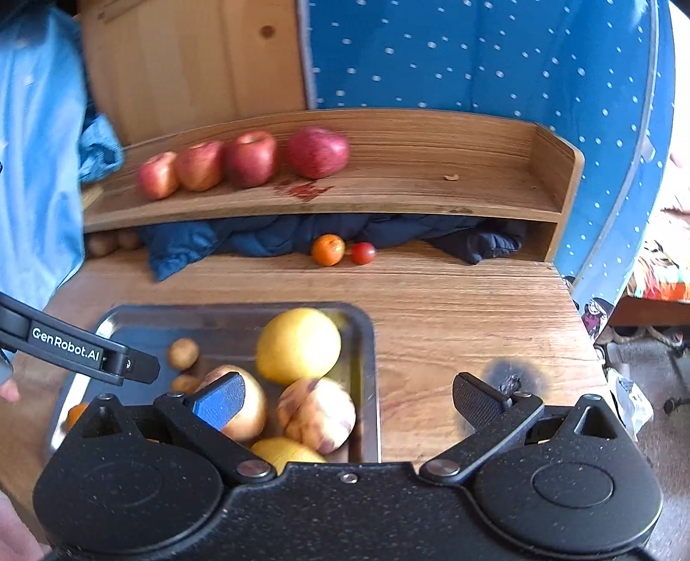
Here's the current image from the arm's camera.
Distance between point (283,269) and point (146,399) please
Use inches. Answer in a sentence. Between point (283,269) and point (146,399), the distance is 7.7 in.
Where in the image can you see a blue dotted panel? (475,56)
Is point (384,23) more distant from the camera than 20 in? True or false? False.
